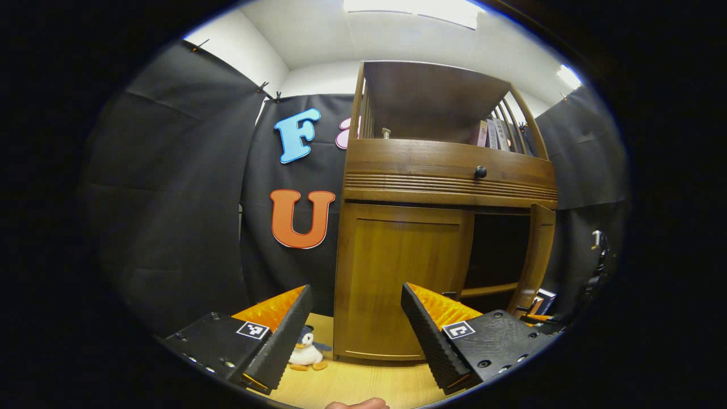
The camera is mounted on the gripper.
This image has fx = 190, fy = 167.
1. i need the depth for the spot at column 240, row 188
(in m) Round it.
~0.65m
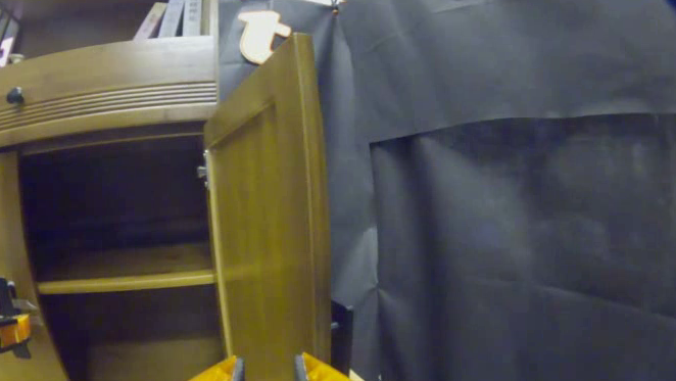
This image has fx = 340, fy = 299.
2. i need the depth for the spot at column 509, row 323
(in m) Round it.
~0.64m
